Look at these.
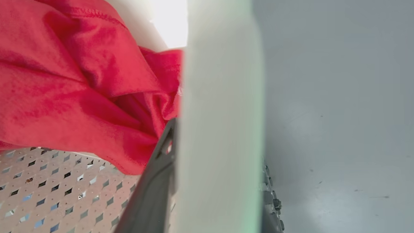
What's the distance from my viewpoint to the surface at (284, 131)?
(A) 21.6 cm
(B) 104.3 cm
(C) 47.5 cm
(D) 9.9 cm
C
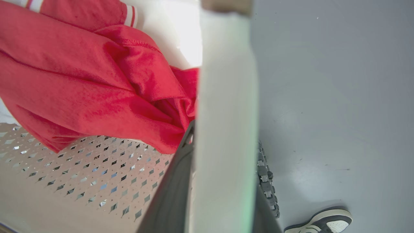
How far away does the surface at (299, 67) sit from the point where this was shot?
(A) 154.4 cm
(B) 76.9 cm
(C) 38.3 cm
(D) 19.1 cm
C
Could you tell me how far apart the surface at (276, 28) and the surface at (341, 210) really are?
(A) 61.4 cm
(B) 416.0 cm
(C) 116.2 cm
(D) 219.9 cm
A
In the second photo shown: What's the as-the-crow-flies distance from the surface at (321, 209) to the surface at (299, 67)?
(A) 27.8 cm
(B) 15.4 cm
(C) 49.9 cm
C
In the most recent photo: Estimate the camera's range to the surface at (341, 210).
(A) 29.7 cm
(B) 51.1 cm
B
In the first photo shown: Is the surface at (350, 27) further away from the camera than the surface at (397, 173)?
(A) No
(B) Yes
A
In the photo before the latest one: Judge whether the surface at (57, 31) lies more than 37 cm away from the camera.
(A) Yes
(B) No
B
